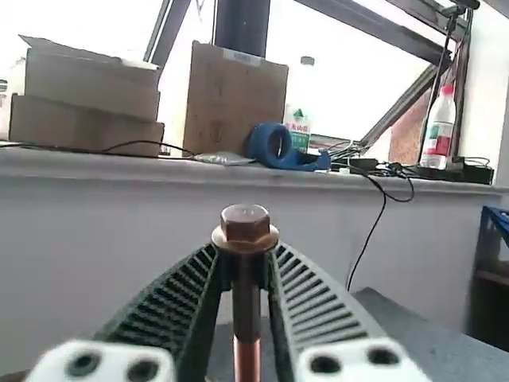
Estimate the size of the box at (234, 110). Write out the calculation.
Actual size ≈ 16.2 cm
Edge pixels: (230, 150), (240, 54)
Apparent size = √((240 - 230)² + (150 - 54)²) = 97 px
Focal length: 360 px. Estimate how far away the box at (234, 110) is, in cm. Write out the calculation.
Distance = focal length × actual size / apparent size = 360 × 16.2 / 97 = 60.1 cm
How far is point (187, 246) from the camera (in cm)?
53.0
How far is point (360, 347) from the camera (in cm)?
7.6
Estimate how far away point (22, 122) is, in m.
0.405
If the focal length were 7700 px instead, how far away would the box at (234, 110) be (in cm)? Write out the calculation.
Distance = focal length × actual size / apparent size = 7700 × 16.2 / 97 = 1286.0 cm
